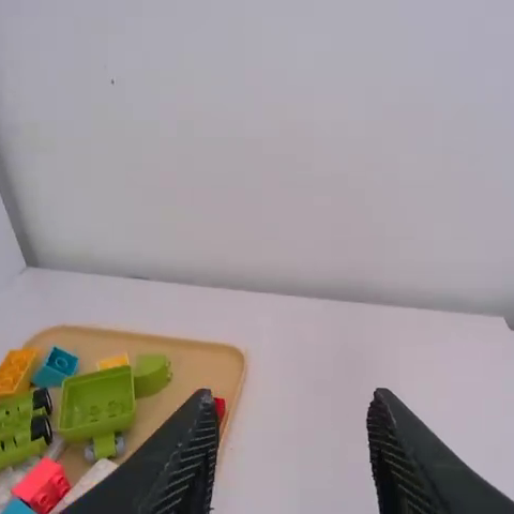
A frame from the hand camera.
### How far does the small yellow-orange block seen at <112, 361> sit to either side of the jaws? No need to be exact. Answer in a sentence.
With respect to the gripper tips, the lateral displacement of the small yellow-orange block seen at <112, 361> is 19 cm to the left.

### I need to line up with the open green box seen at <97, 398>. How far sideways? No need to be exact. Answer in a sentence.
The left-right offset of the open green box seen at <97, 398> with respect to the end effector is 19 cm to the left.

### how far do the fingers have to go forward to get to the open green box seen at <97, 398>
No need to be exact. Answer in a sentence.
Along where the gripper points, the separation between its tips and the open green box seen at <97, 398> is 23 cm.

